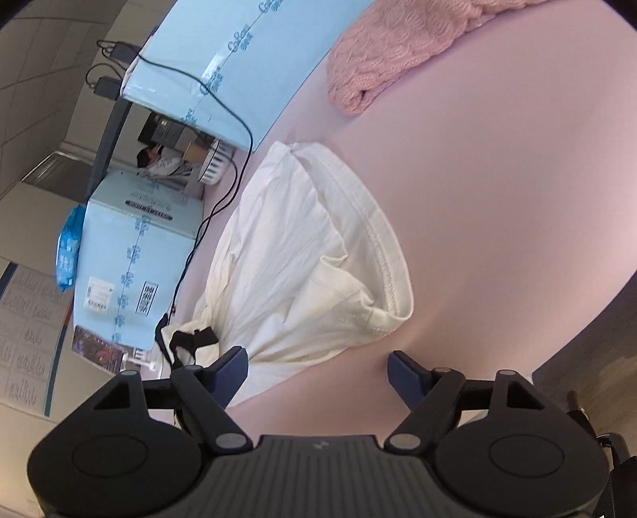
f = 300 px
Prompt: Distance from camera to the spot at pixel (547, 345): does it exceed 8 cm?
Response: Yep.

Prompt: Is the spot at pixel (260, 63) nearer the camera than the spot at pixel (337, 203) is?
Response: Nope.

Prompt: For this image, is the camera closer to the spot at pixel (84, 135) or not, when compared with the spot at pixel (232, 179)?
Response: Nope.

